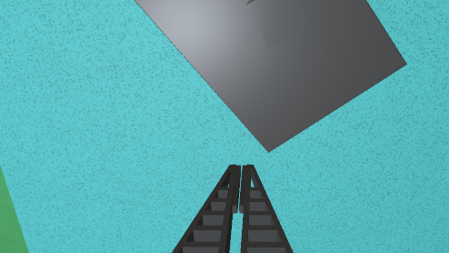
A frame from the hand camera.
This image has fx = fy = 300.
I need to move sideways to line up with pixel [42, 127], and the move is 26.7 cm to the left.
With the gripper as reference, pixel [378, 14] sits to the right.
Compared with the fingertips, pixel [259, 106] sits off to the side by 1.0 cm to the right.
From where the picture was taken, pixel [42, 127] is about 38.5 cm away.
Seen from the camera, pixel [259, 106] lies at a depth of 27.0 cm.
